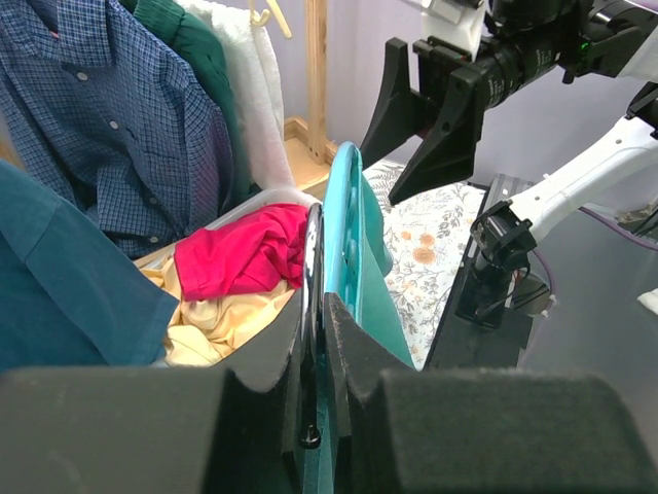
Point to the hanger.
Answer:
(344, 237)

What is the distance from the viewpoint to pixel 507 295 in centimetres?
65.6

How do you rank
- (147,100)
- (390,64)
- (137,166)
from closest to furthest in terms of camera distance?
1. (390,64)
2. (147,100)
3. (137,166)

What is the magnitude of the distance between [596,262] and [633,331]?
5.49 inches

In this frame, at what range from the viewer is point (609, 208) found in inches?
31.66

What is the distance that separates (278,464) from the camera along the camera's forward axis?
72 mm

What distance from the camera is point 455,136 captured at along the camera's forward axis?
0.336 m

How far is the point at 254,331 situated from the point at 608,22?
1.584 feet

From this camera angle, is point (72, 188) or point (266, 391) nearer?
point (266, 391)

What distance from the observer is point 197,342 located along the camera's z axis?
495 millimetres

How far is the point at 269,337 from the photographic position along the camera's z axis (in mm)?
97

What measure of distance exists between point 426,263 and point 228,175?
37.2 cm

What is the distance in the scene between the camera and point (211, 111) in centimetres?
49.4

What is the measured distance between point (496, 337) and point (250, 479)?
642mm

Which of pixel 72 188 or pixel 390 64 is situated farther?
pixel 72 188

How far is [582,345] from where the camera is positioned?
24.06 inches

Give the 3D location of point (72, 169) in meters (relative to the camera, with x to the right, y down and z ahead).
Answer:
(-0.416, -0.136, 0.668)

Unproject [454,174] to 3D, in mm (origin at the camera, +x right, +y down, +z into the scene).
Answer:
(121, -69, 365)
